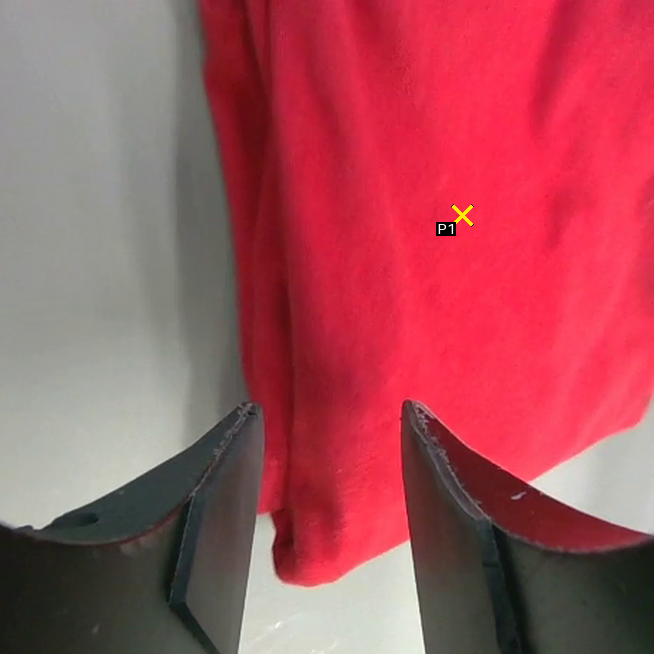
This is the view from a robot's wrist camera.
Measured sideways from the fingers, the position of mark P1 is 1.8 inches right.
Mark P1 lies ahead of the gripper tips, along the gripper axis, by 3.2 inches.
